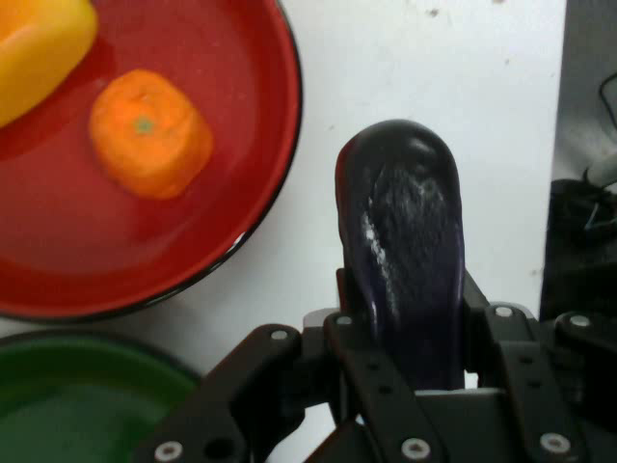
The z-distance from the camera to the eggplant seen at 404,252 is 16.3 centimeters.
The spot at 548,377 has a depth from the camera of 11.3 centimeters.
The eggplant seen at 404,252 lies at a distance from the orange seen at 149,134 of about 16.4 centimeters.
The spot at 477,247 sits 33.3 centimeters from the camera.
